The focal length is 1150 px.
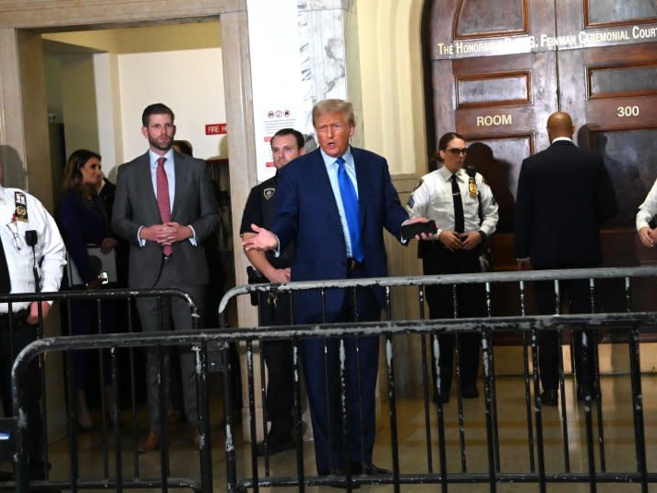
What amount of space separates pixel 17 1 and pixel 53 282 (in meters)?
2.37

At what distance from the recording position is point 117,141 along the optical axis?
1079 centimetres

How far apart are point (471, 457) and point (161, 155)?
267cm

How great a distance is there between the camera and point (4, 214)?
19.9ft

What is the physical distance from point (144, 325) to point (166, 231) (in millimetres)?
633

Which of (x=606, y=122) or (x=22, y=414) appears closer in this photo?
(x=22, y=414)

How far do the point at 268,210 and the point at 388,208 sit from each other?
4.10 feet

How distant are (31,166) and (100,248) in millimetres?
805

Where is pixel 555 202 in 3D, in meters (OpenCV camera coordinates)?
(1.56, -0.30, 7.93)

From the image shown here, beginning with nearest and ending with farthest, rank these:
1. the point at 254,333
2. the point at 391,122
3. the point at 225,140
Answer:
the point at 254,333 → the point at 391,122 → the point at 225,140

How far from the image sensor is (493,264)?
8968 millimetres

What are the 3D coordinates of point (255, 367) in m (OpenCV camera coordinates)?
(-0.46, 0.76, 7.22)

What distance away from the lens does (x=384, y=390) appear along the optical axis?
8.33 m

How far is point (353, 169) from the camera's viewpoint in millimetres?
5881

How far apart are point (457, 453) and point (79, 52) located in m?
5.85

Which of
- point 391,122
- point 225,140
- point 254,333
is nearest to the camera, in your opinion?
point 254,333

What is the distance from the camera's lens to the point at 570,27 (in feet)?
28.9

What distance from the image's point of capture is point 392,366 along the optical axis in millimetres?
4128

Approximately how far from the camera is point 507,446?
22.0ft

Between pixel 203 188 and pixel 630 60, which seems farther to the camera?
pixel 630 60

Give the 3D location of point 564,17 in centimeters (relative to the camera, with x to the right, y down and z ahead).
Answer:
(180, -175, 879)

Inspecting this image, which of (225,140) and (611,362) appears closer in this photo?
(611,362)

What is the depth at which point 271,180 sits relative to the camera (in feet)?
23.2
